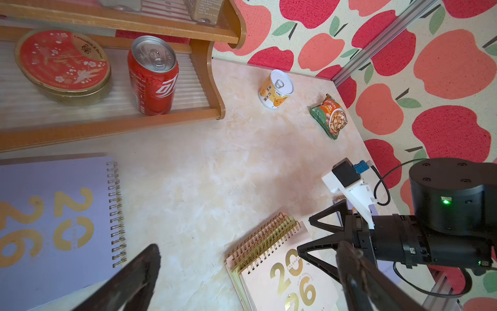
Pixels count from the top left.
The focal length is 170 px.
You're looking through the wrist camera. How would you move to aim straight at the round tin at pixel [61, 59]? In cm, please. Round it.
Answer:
left by 26, up by 9
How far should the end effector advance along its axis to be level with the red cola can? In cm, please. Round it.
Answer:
19
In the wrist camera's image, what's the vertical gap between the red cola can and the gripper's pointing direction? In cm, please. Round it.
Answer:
up by 8
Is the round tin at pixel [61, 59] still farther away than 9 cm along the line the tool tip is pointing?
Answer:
yes
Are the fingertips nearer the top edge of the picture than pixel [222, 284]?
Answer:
yes
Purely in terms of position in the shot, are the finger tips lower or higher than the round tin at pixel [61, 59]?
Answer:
lower
